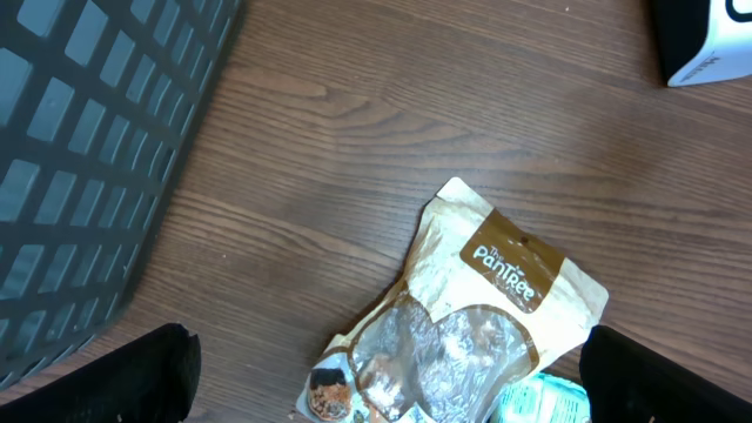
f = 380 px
**Question:** Sweeping your eyes right to left across the picture, which one do you see second, the snack pouch @ <491, 304> or the white barcode scanner @ <703, 27>?
**Answer:** the snack pouch

**Question:** If the snack pouch @ <491, 304> tows the white barcode scanner @ <703, 27> behind it, which way is the pair heading in the image, left or right?
**Answer:** left

